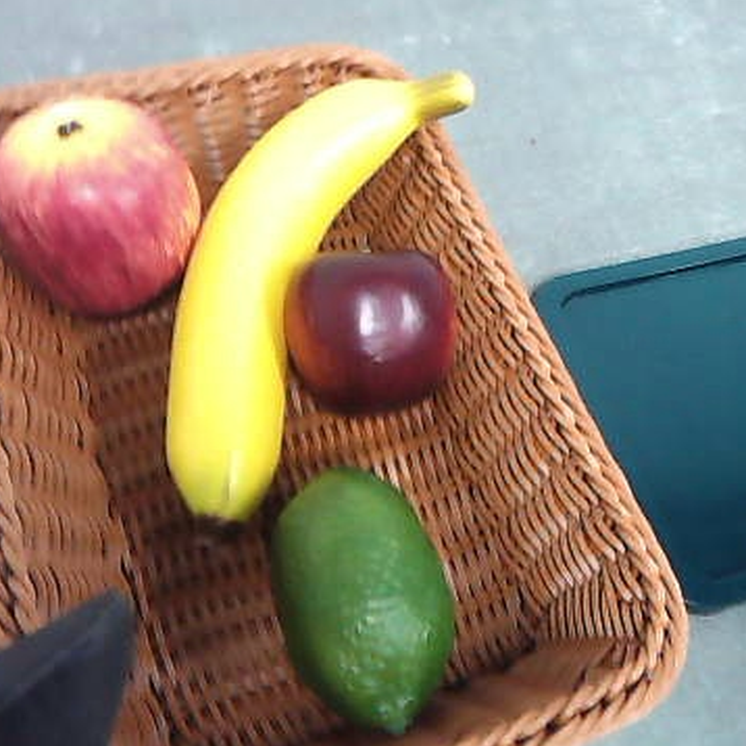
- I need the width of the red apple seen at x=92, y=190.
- About 6.6 cm, judging by the image.
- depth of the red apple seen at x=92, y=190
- Estimated at 32.1 cm.
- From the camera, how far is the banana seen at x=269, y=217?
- About 35.0 cm.
